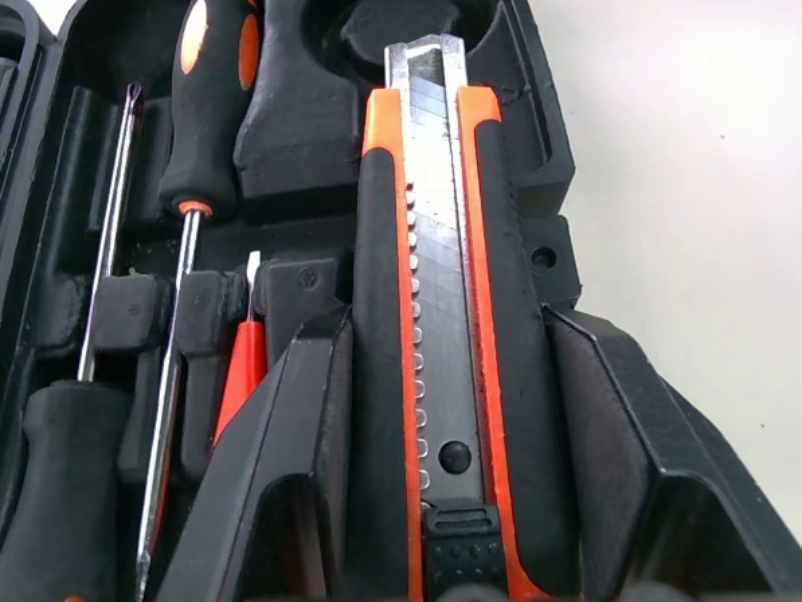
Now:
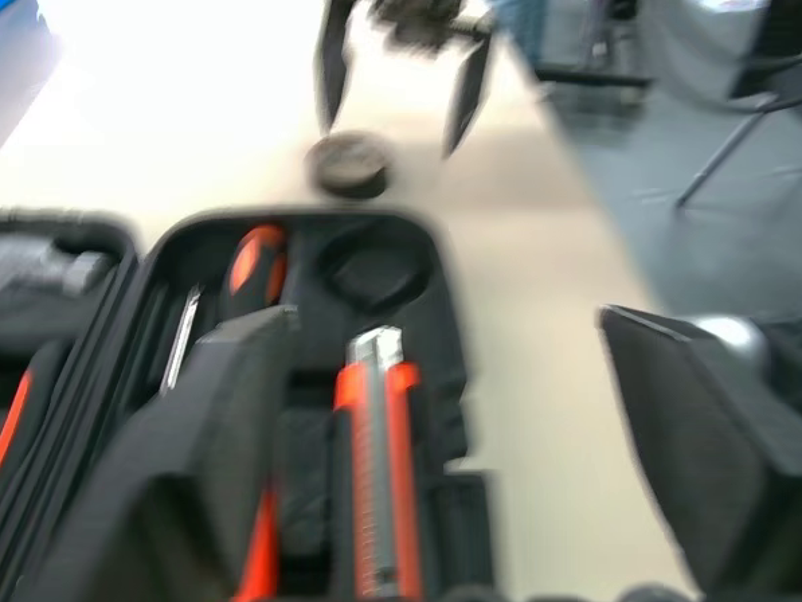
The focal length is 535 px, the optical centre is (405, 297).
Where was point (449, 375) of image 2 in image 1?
[533, 176]
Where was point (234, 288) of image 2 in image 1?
[186, 68]
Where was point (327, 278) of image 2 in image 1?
[325, 40]
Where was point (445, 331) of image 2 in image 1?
[523, 100]
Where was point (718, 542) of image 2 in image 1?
on the gripper
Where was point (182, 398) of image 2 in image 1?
on the gripper
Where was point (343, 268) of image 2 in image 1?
[349, 20]
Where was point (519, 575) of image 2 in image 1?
hidden
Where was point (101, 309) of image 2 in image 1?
[1, 131]
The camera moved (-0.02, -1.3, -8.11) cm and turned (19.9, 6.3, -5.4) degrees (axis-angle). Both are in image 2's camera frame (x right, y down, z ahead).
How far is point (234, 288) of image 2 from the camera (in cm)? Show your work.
Match in image 1: (186, 68)
Lens distortion: small
Without the rotation = (186, 68) rotated by (-19.9, -6.3, 5.4) degrees = (150, 240)
Shift in x = 150 - 234 = -84 px
Pixels from centre = 150 - 405 = -255 px
Depth = (focal length * move right - pixels from centre * move ahead) / shift = (535 * (-0.02) - (-255) * (-8.11)) / (-84) = (-10.7 - 2068.05) / (-84) = -2078.75 / (-84) = 24.7 cm
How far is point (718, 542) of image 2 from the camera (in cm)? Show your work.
Match in image 1: it moves with the camera, so can't triangulate
Depth ~ 7.0 cm
